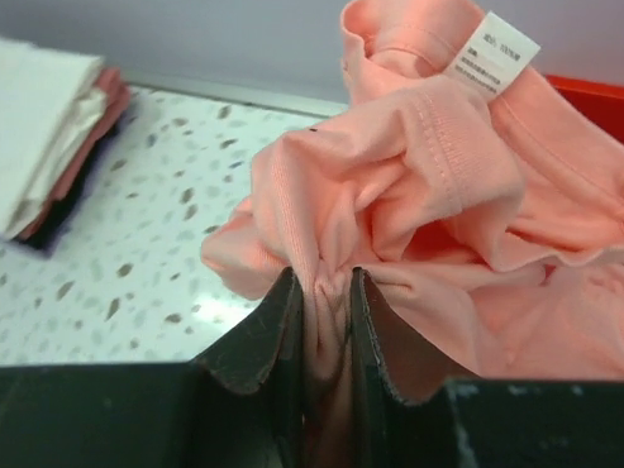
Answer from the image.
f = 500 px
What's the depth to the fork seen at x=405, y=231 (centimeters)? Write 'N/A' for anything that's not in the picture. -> N/A
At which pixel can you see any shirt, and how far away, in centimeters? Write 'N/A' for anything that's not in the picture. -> x=461, y=186, 14.3 centimeters
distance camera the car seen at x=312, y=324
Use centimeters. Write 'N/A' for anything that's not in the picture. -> N/A
